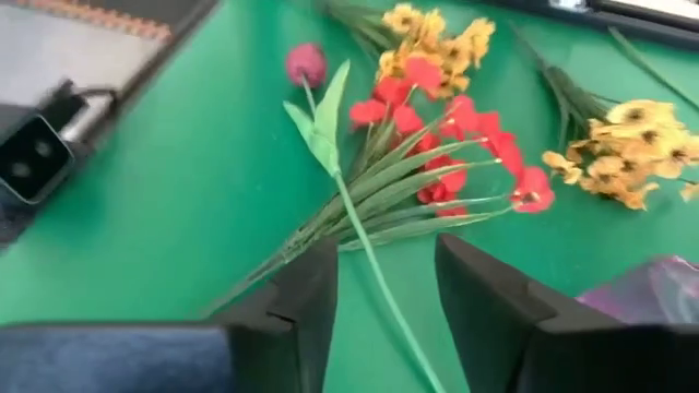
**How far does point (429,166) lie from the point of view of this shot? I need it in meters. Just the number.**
0.257

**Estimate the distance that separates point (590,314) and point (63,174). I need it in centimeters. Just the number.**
29.0

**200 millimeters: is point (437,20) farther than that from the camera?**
Yes.

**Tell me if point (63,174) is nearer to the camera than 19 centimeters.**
No.

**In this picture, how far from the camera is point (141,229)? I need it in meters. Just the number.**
0.222

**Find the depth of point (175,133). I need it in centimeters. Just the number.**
27.3

